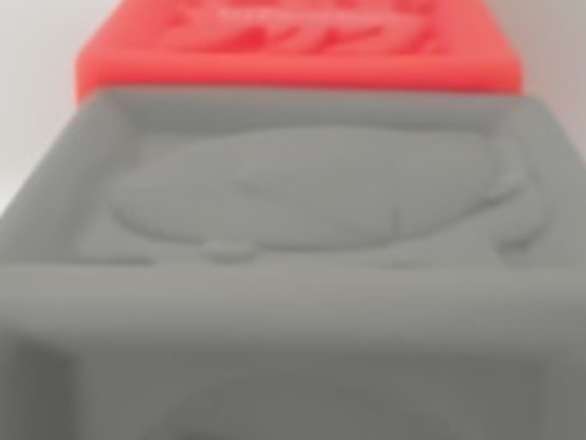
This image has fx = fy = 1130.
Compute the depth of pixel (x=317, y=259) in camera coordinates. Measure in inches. 3.6 in
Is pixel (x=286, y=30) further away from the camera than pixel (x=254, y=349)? yes
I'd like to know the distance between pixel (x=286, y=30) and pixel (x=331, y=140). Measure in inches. 1.5 in
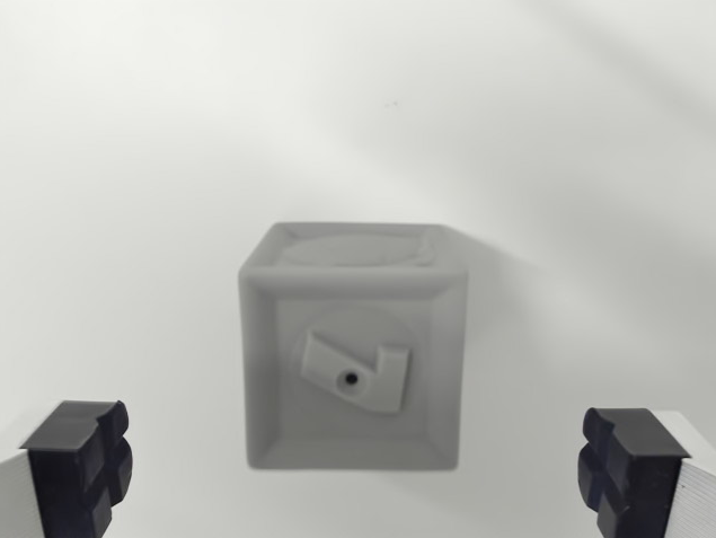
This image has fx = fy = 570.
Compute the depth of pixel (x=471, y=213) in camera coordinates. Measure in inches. 7.0 in
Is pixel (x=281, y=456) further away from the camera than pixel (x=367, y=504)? no
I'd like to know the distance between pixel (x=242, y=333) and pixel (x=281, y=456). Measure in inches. 1.3 in
